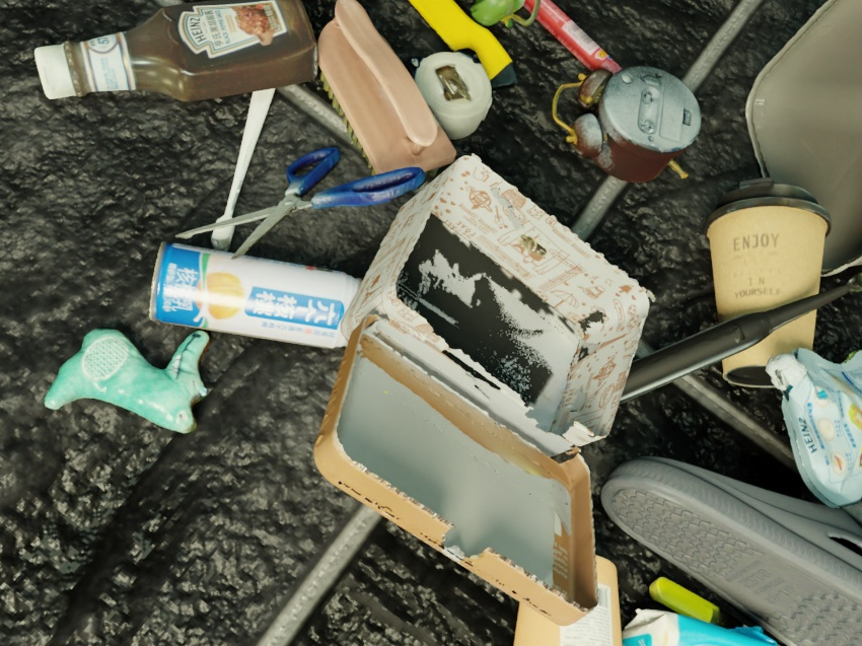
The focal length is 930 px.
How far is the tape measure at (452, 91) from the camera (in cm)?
73.4
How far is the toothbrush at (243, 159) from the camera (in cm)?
68.7
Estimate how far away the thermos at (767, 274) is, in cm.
70.5
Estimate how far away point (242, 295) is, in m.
0.598
